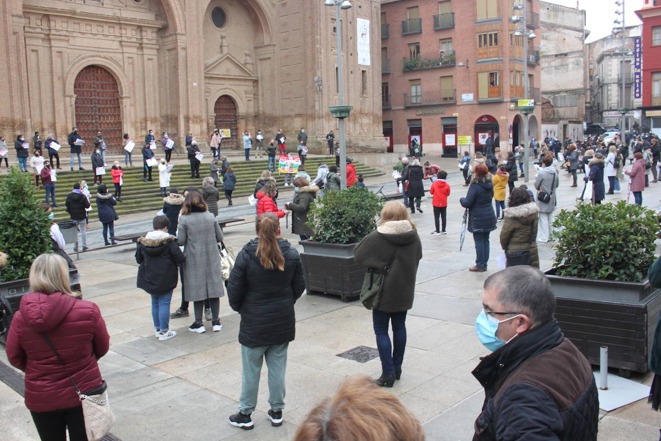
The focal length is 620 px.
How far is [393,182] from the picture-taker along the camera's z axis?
3098 cm

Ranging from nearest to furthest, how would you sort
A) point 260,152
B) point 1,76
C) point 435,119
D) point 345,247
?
point 345,247
point 1,76
point 260,152
point 435,119

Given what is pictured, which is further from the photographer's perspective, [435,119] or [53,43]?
[435,119]

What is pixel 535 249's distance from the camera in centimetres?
853

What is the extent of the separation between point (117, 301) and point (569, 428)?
8.98 m

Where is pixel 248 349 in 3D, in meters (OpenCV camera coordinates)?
(-0.68, 1.07, 5.16)

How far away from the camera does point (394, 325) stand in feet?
19.4

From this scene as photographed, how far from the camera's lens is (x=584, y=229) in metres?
6.23

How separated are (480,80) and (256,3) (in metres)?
17.6

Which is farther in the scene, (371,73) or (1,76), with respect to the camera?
(371,73)

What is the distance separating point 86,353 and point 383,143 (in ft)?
128

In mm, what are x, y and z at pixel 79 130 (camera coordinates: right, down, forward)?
(-12639, -4516, 31350)

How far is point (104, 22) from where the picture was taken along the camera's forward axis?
3133cm

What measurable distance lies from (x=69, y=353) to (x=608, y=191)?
20.8 meters

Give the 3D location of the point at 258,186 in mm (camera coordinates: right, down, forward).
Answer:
(-1729, -817, 14929)

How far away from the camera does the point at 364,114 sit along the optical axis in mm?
41181

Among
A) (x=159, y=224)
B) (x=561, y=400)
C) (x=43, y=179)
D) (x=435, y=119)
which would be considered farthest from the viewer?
(x=435, y=119)

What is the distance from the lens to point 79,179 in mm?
24585

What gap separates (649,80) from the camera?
160 ft

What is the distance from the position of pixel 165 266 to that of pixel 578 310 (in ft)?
15.5

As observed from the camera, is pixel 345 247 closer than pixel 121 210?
Yes

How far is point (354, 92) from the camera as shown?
131 feet

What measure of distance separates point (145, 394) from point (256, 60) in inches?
1382
